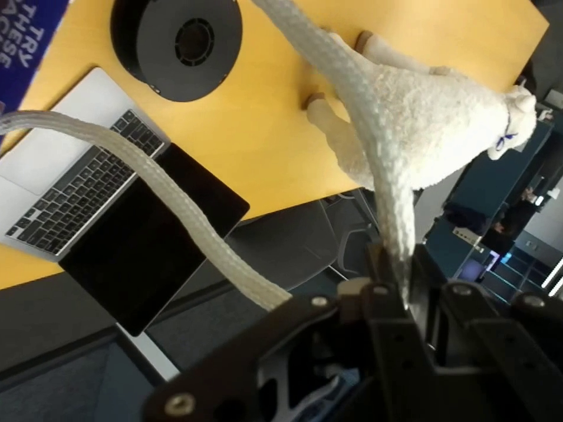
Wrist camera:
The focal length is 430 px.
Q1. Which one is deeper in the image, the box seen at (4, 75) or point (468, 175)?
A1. point (468, 175)

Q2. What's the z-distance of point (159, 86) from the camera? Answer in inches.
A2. 26.8

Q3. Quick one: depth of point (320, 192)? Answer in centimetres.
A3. 141.3

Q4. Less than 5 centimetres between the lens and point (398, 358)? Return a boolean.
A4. False

